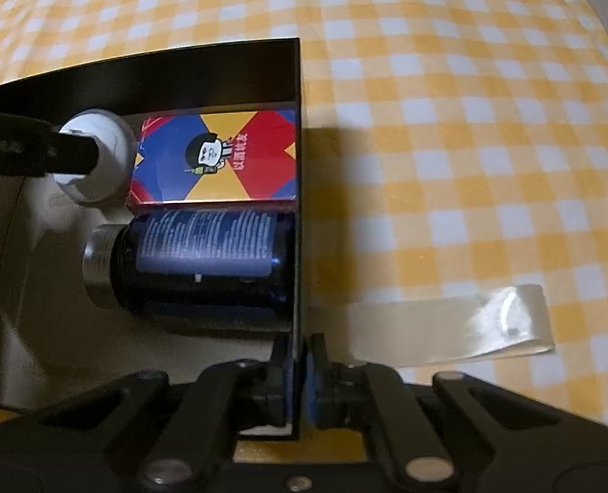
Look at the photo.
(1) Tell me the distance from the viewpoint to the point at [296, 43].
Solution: around 194 millimeters
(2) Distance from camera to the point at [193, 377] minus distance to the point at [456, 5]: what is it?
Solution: around -101 millimeters
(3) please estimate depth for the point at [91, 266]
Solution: around 177 millimeters
